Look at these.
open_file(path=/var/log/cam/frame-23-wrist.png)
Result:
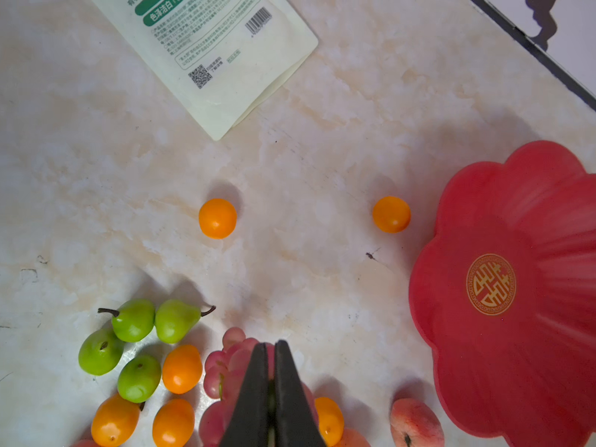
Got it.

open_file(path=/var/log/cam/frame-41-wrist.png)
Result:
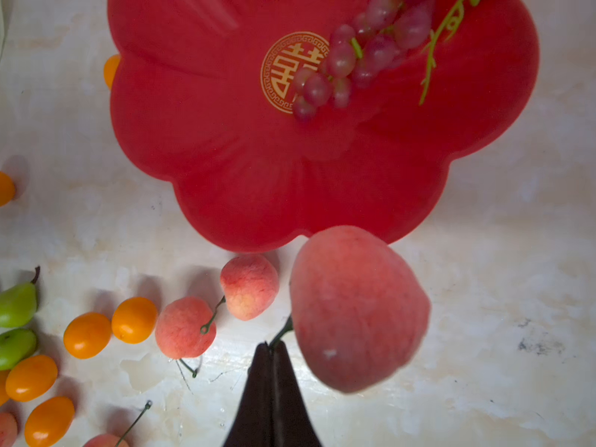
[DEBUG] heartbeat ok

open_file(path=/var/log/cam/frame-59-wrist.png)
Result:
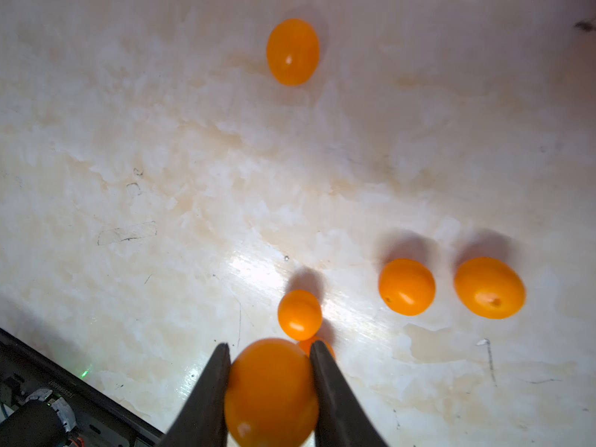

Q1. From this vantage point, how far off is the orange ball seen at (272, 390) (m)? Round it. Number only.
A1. 0.08

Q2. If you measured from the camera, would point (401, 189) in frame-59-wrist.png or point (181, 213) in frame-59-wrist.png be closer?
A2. point (401, 189) in frame-59-wrist.png

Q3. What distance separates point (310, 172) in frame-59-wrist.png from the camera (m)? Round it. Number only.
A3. 0.18

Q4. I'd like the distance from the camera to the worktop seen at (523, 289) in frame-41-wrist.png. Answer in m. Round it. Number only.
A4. 0.19

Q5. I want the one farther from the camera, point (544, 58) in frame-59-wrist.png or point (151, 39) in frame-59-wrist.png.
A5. point (151, 39) in frame-59-wrist.png

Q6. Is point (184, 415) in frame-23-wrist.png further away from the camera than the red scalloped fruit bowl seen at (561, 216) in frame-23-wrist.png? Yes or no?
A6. No

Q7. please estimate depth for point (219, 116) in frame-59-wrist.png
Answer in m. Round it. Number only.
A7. 0.18

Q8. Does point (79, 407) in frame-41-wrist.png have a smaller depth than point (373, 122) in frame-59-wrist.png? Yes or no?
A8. No

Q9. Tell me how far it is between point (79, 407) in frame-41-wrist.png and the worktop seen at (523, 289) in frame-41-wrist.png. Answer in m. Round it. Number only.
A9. 0.37

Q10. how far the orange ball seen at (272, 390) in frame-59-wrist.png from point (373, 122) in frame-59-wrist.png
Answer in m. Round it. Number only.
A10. 0.15

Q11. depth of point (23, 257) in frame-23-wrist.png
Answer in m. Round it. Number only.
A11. 0.19

